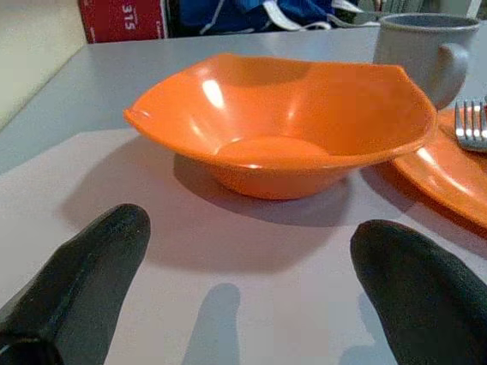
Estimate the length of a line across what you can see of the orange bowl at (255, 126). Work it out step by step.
Real size ≈ 15.4 cm
Edge pixels: (125, 118), (427, 138)
Size in pixels = √((427 − 125)² + (138 − 118)²) = 303 px
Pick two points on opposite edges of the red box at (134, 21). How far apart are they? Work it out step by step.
Real size ≈ 15.6 cm
Edge pixels: (82, 21), (165, 21)
Size in pixels = 165 − 82 = 83 px
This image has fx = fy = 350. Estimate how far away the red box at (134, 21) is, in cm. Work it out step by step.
Depth = focal length × real size / size in pixels = 350 × 15.6 / 83 = 65.8 cm
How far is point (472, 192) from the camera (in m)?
0.214
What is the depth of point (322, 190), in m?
0.217
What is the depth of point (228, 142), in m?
0.272
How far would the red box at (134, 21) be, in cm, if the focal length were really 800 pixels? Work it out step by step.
Depth = focal length × real size / size in pixels = 800 × 15.6 / 83 = 150.4 cm
